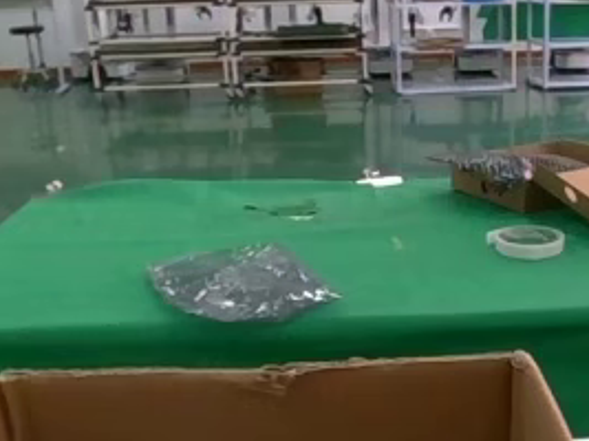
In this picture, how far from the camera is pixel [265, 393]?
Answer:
approximately 15.2 inches
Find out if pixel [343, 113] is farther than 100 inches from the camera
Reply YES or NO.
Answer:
YES
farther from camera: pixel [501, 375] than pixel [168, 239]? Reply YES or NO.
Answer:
NO
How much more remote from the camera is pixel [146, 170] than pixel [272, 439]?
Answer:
approximately 171.7 inches
